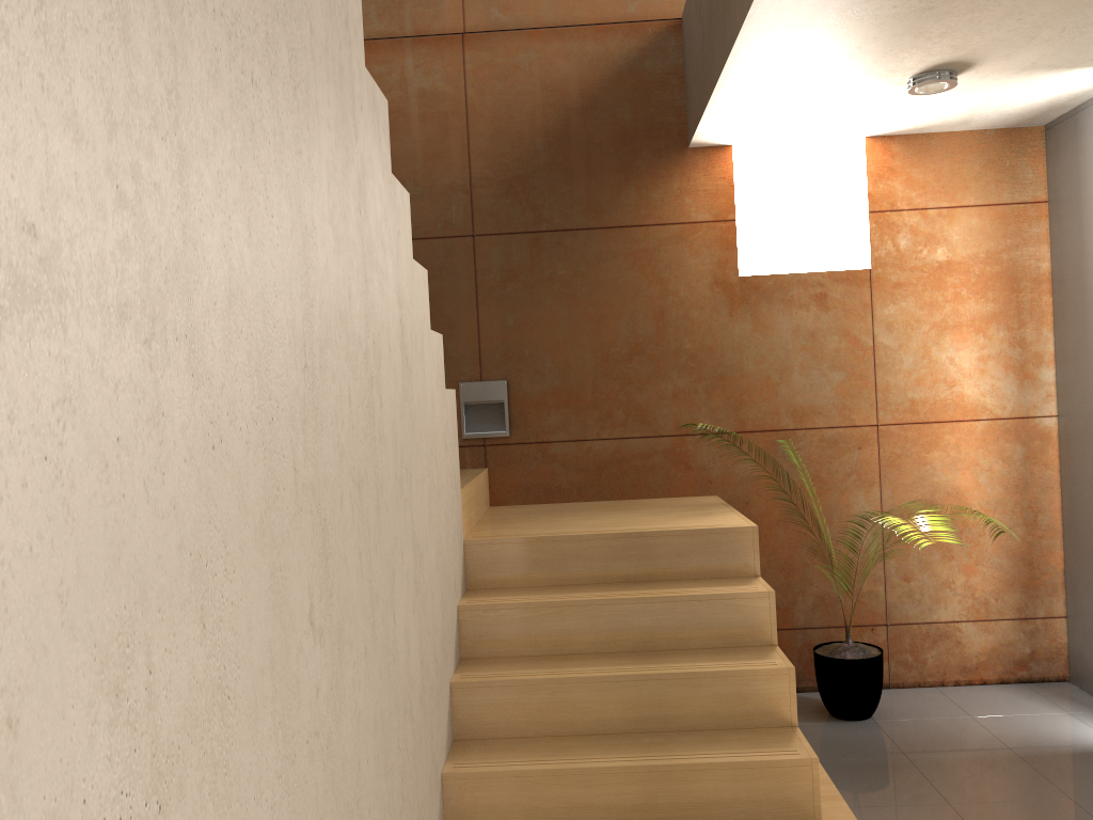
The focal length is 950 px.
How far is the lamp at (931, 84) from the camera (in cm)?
350.6
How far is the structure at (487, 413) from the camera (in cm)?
441.6
